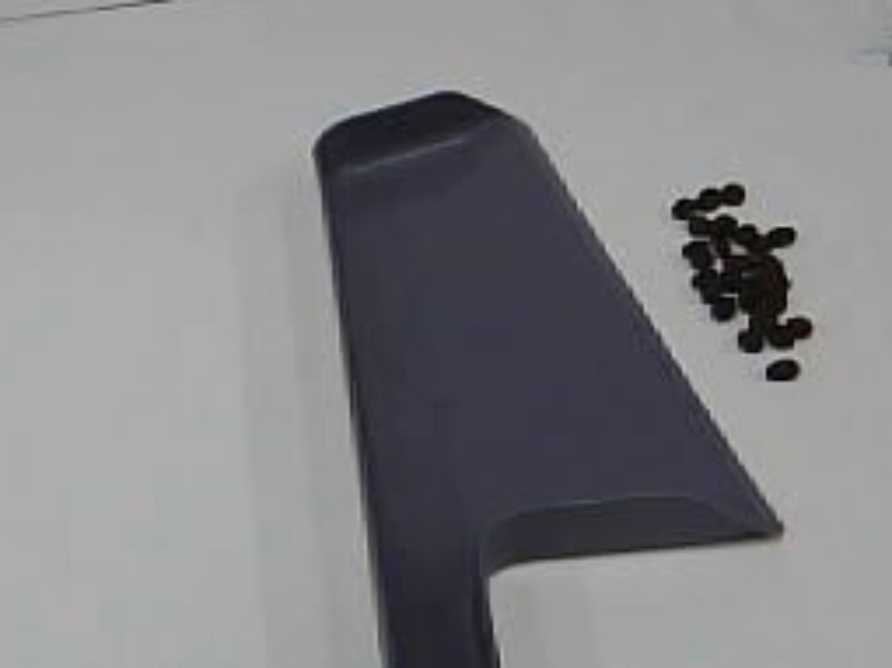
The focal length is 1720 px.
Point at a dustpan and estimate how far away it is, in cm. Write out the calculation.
Pixel: (519, 365)
Edge pixels: (373, 568), (775, 514)
Size in pixels = √((775 - 373)² + (568 - 514)²) = 406 px
Actual size ≈ 10.8 cm
Distance from the camera = focal length × actual size / size in pixels = 1720 × 10.8 / 406 = 45.8 cm
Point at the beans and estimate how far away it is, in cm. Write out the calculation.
Pixel: (750, 285)
Edge pixels: (697, 298), (788, 273)
Size in pixels = √((788 - 697)² + (298 - 273)²) = 94 px
Actual size ≈ 2.9 cm
Distance from the camera = focal length × actual size / size in pixels = 1720 × 2.9 / 94 = 53.1 cm
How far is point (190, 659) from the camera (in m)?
0.443
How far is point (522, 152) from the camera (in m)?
0.563
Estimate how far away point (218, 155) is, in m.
0.576
